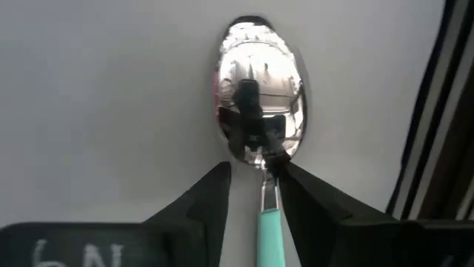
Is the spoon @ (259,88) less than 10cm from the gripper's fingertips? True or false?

true

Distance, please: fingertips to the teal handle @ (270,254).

approx 0.041m

